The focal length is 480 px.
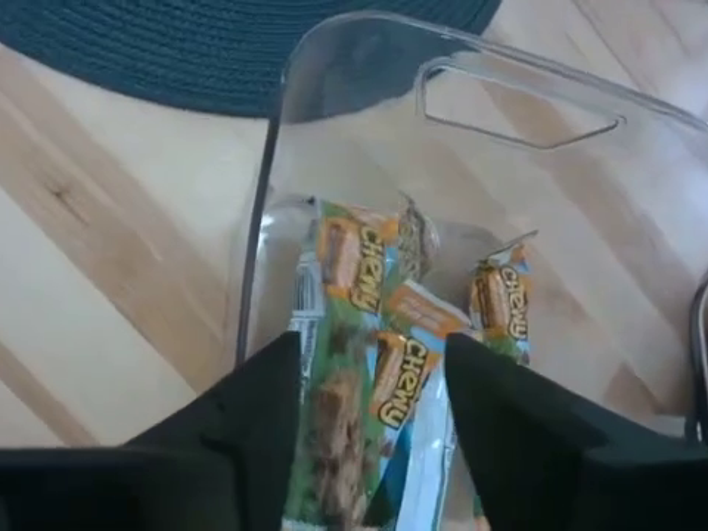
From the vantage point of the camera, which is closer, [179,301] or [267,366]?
[267,366]

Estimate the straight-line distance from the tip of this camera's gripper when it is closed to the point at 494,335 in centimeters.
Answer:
11.5

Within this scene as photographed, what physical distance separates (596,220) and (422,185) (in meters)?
0.119

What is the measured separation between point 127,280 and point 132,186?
3.9cm

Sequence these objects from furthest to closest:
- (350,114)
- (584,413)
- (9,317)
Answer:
1. (350,114)
2. (9,317)
3. (584,413)

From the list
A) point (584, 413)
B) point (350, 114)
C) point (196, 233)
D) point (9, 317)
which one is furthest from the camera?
point (350, 114)

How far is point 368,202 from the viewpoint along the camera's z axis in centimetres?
23.1

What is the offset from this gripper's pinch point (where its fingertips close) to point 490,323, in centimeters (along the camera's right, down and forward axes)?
(5.5, 0.6, 10.4)

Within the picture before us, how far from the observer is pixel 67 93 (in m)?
0.186

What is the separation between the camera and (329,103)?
231mm

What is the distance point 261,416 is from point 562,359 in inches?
9.14

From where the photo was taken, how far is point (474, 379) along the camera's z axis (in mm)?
89

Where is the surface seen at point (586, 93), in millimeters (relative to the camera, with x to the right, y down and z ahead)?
(146, -108, 309)

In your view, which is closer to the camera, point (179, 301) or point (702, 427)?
point (179, 301)

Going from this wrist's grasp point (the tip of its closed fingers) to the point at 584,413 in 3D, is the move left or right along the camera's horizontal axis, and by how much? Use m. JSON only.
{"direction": "right", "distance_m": 0.028}

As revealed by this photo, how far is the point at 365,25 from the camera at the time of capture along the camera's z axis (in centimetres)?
24.8

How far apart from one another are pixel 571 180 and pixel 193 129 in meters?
0.215

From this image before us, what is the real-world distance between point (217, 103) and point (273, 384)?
0.166 m

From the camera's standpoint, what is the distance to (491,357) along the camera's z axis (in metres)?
0.092

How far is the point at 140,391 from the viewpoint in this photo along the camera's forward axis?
0.178 metres

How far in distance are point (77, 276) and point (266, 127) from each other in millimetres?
102

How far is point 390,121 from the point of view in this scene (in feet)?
0.806

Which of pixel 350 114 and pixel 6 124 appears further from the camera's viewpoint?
pixel 350 114

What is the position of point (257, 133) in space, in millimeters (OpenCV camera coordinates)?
(-44, -60, 215)

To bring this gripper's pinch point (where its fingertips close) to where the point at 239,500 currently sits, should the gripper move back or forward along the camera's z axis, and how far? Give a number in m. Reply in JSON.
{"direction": "back", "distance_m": 0.050}

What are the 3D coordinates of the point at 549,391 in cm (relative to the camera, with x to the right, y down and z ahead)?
(3.1, 2.0, 7.8)

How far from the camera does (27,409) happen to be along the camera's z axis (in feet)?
0.532
